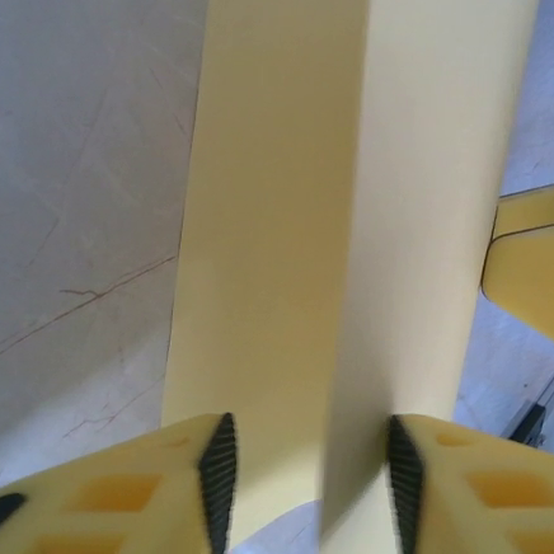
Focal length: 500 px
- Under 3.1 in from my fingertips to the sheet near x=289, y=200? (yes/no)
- Yes
